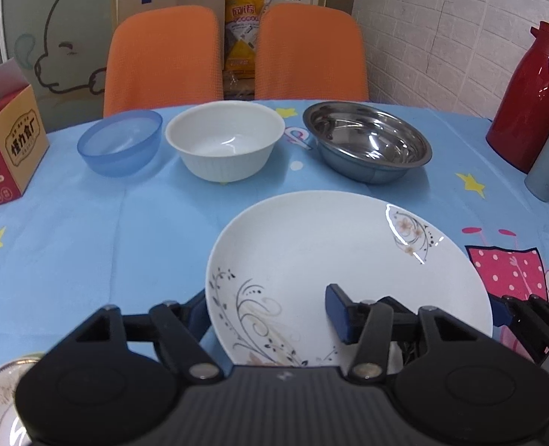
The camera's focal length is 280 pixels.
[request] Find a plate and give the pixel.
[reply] (334, 253)
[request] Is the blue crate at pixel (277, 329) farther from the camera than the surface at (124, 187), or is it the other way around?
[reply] Blue crate not visible
